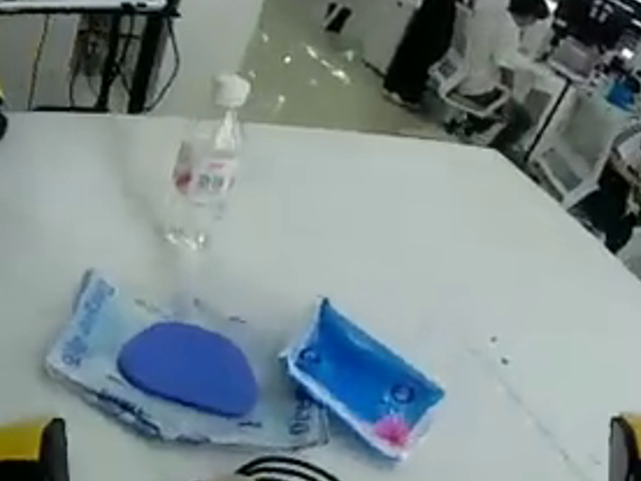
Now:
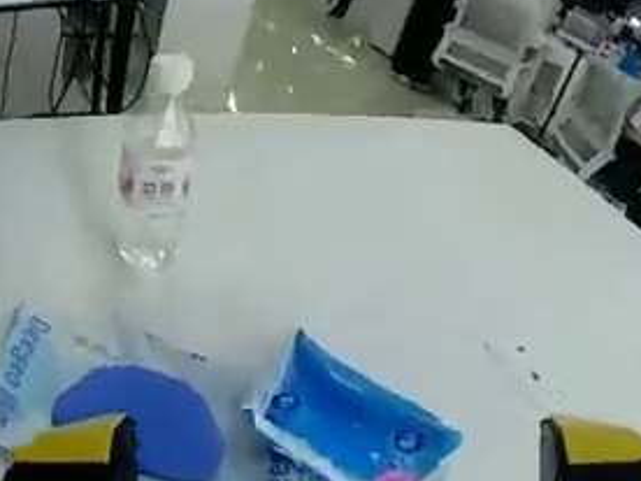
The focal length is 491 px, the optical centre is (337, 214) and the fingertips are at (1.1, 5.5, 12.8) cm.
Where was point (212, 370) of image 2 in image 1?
[249, 330]
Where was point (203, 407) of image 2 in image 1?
[242, 359]
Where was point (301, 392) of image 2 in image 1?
[322, 350]
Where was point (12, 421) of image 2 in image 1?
[85, 362]
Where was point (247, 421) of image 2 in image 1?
[281, 368]
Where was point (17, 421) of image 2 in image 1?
[88, 362]
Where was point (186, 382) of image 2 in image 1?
[228, 338]
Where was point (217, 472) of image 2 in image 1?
[253, 408]
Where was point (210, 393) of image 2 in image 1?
[247, 348]
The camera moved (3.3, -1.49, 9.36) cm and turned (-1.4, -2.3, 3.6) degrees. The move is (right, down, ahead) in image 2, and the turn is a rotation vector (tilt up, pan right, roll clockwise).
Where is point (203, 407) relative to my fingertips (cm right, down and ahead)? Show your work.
In image 1: (242, 359)
Lens distortion: too large to triangulate
Depth ~ 29.5 cm
Right of the camera ~ -8.8 cm
Down from the camera ~ 12.7 cm
Offset = (right, down, depth) - fingertips = (-8.8, 12.7, 29.5) - (1.1, 5.5, 12.8) = (-9.9, 7.2, 16.7) cm
Between the fingers? no
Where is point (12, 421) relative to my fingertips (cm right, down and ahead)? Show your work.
In image 1: (85, 362)
Lens distortion: too large to triangulate
Depth ~ 23.2 cm
Right of the camera ~ -19.9 cm
Down from the camera ~ 12.7 cm
Offset = (right, down, depth) - fingertips = (-19.9, 12.7, 23.2) - (1.1, 5.5, 12.8) = (-21.0, 7.2, 10.4) cm
Between the fingers? no
